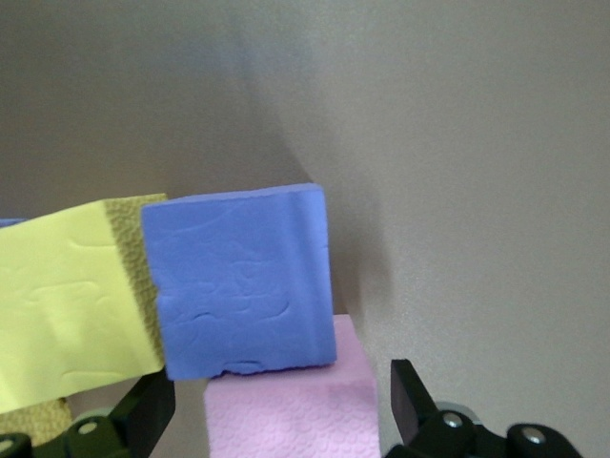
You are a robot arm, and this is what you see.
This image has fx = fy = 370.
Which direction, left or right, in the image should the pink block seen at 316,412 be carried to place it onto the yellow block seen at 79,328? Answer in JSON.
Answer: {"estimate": "left"}
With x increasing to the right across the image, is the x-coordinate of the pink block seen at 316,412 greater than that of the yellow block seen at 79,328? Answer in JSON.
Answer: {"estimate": "yes"}
